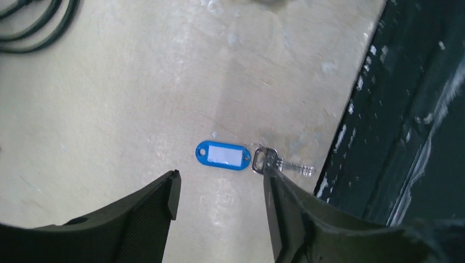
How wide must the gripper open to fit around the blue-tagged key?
Looks like 0.9 inches.
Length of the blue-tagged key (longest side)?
Probably 1.9 inches.
